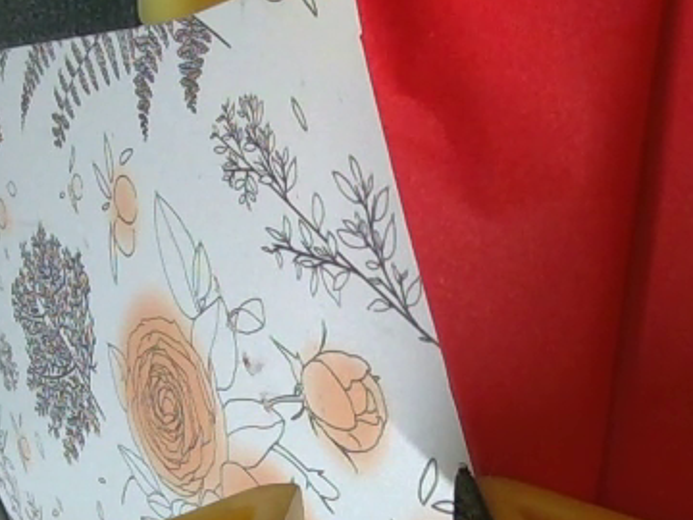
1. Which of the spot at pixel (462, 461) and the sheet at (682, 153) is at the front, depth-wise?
In the comparison between the spot at pixel (462, 461) and the sheet at (682, 153), the closer to the camera is the sheet at (682, 153).
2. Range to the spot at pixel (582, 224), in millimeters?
The distance from the camera to the spot at pixel (582, 224) is 78 mm.
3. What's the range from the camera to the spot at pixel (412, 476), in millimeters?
The spot at pixel (412, 476) lies at roughly 107 mm from the camera.
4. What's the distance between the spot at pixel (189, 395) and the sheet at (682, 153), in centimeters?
The actual distance between the spot at pixel (189, 395) and the sheet at (682, 153) is close to 11 cm.
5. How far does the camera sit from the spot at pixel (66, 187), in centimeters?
The distance from the camera to the spot at pixel (66, 187) is 18 cm.
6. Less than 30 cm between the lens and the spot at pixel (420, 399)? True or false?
true
